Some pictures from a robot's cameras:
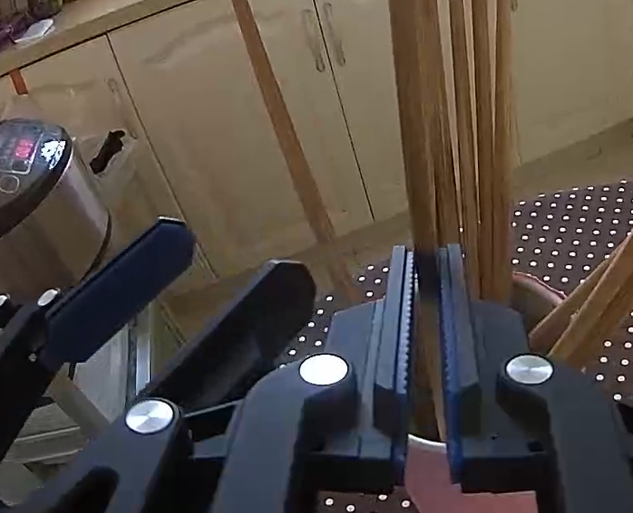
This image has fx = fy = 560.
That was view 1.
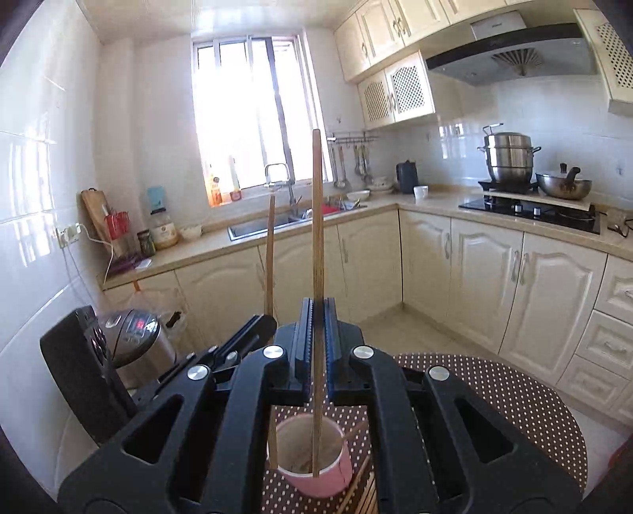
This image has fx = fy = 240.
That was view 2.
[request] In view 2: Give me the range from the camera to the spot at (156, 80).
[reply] 121.9 centimetres.
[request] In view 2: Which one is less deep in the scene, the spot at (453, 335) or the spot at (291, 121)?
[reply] The spot at (453, 335).
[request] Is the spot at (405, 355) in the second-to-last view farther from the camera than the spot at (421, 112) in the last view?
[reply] No.
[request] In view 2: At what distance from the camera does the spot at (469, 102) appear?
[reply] 123.3 centimetres.
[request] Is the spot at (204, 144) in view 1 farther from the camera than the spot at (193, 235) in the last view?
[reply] No.
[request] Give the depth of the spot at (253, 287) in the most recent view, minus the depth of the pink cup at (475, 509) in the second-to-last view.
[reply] 101.7 centimetres.
